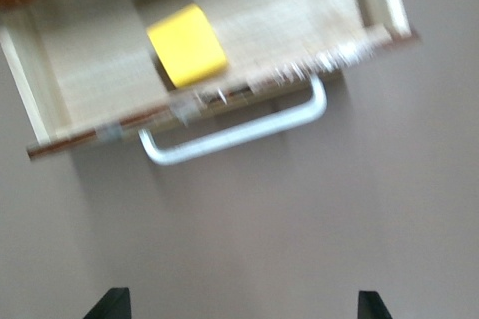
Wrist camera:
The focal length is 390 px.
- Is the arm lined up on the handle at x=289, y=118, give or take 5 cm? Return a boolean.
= false
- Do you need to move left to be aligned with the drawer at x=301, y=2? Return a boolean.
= false
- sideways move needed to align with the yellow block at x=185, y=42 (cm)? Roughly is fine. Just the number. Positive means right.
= -6
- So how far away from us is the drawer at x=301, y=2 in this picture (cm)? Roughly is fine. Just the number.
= 37
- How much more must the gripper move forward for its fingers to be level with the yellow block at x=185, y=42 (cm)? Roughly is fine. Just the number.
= 18
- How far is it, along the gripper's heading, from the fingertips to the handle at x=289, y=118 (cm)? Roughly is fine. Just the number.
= 19
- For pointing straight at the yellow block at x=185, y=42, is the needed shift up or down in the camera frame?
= up
